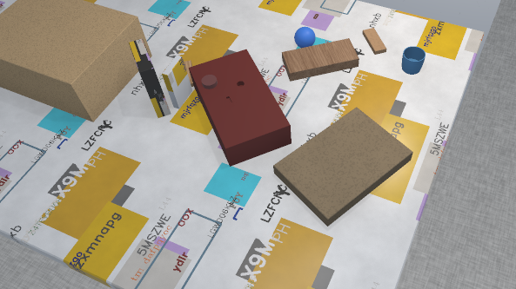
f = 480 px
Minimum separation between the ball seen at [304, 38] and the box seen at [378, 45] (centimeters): 10 cm
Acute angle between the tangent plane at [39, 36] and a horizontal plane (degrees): 0 degrees
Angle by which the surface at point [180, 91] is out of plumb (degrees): 0 degrees
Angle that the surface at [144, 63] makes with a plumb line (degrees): 90 degrees
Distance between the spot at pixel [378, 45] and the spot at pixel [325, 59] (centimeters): 11 cm
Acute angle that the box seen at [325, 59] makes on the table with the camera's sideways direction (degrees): 12 degrees
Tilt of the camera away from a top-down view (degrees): 37 degrees
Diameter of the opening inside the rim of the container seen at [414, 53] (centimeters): 4 cm
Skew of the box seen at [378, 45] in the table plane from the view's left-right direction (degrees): 76 degrees
